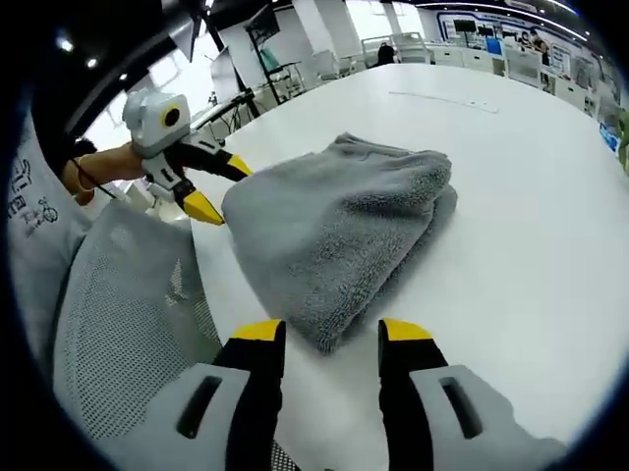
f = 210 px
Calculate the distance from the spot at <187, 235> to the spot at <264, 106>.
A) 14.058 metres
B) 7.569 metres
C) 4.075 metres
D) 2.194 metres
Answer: D) 2.194 metres
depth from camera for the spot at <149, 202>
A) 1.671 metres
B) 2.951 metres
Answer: B) 2.951 metres
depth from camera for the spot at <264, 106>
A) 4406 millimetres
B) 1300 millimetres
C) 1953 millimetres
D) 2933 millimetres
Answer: C) 1953 millimetres
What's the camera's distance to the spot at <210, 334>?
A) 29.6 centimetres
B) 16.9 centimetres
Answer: B) 16.9 centimetres
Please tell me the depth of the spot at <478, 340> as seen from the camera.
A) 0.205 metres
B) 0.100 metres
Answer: B) 0.100 metres
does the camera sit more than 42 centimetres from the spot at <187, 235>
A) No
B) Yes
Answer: A) No
